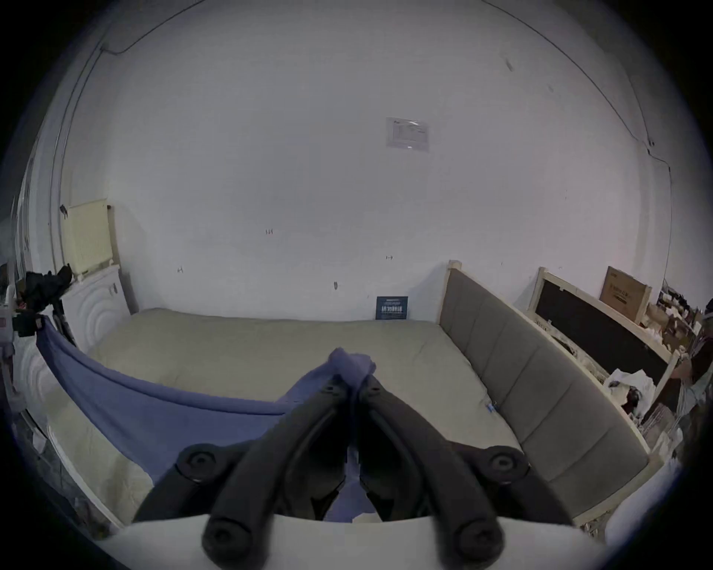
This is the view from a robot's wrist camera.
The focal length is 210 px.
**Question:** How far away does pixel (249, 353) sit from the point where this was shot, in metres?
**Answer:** 0.802 metres.

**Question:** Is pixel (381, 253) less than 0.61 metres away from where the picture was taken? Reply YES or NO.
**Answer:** NO.

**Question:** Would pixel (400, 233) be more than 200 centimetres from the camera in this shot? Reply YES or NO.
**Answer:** NO.

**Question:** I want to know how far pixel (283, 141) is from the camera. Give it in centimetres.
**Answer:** 81.4 centimetres.

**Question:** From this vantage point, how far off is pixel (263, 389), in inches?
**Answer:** 24.8 inches.

